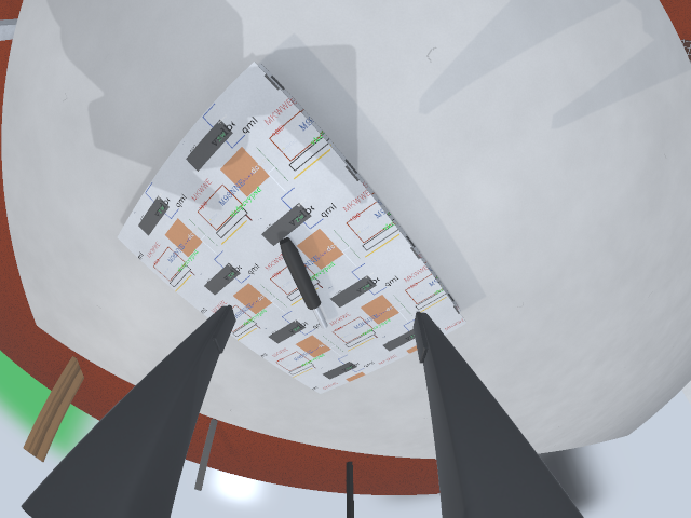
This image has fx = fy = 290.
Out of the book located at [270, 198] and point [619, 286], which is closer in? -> The book located at [270, 198] is the nearer one.
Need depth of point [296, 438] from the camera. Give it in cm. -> Approximately 28.9 centimetres.
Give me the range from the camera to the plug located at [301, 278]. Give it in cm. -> I'd say 13.8 centimetres.
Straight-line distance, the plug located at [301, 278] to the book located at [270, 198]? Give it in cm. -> Around 4.1 centimetres, point to point.
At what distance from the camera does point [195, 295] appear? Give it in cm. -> It's about 15.4 centimetres away.
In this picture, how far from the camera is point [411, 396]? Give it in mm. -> The depth is 237 millimetres.
